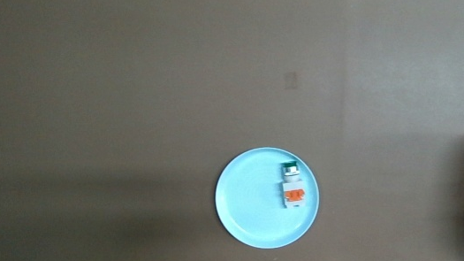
### the blue plate how wide
[m] Answer in JSON.
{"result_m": 0.186}

### From the camera, how far is the blue plate? [m] Answer in JSON.
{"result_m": 0.633}

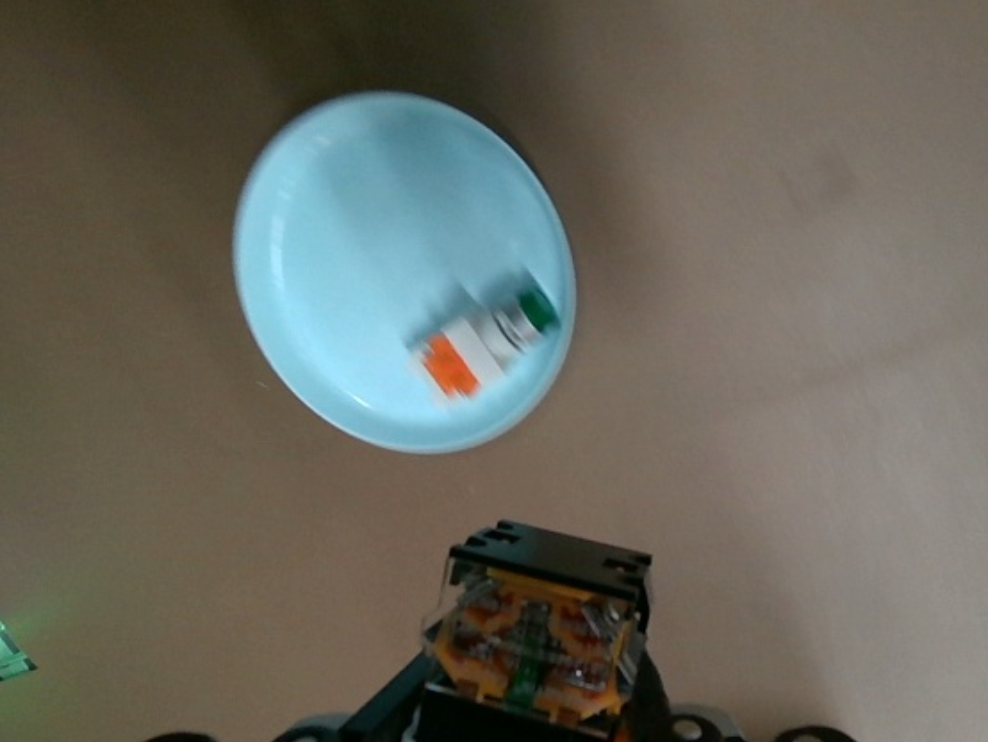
### From the camera, how far is the blue plate? [m] Answer in JSON.
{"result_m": 0.362}

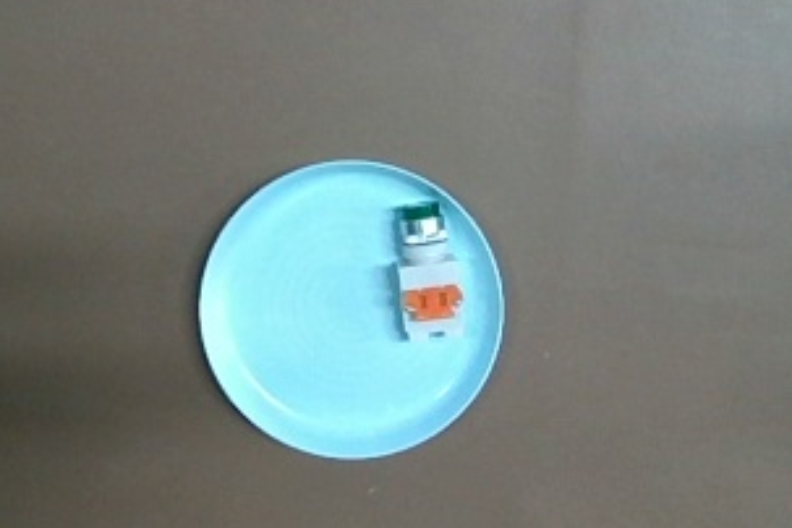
### From the camera, how far is the blue plate? [m] Answer in JSON.
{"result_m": 0.635}

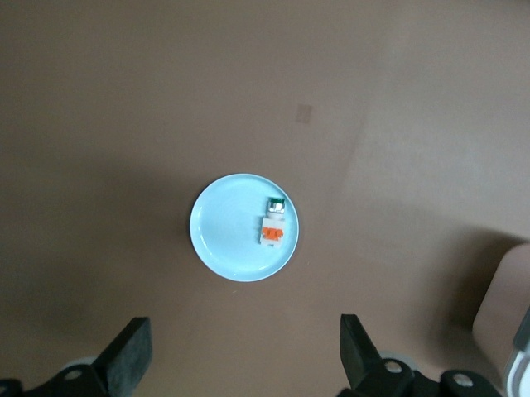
### From the camera, how far is the blue plate? [m] Answer in JSON.
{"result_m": 0.553}

